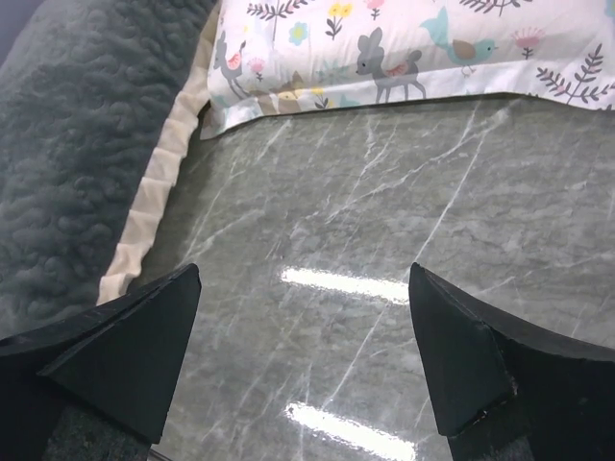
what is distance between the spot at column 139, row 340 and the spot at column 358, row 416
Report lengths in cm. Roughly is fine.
Around 31 centimetres
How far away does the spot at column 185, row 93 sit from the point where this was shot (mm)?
Around 534 millimetres
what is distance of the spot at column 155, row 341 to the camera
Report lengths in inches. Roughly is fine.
Around 4 inches
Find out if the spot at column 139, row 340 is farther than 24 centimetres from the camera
No
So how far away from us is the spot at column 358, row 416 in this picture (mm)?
Around 355 millimetres
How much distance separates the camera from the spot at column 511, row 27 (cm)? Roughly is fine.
Around 33 centimetres
